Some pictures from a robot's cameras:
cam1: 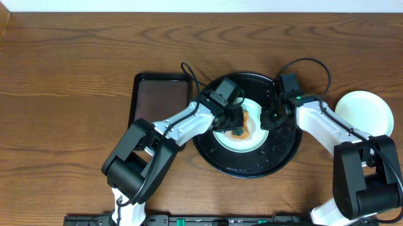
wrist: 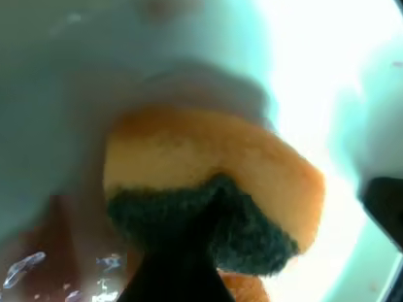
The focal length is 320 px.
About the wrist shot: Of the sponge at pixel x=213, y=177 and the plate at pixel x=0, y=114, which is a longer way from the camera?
sponge
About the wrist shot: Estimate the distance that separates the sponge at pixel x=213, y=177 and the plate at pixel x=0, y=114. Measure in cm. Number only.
6.6
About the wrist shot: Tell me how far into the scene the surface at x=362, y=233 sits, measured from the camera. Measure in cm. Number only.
16.5
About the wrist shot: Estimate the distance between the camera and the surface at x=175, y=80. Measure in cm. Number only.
10.6
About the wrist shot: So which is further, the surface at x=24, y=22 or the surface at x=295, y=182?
surface at x=295, y=182
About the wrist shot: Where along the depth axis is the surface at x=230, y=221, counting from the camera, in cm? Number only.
10.2
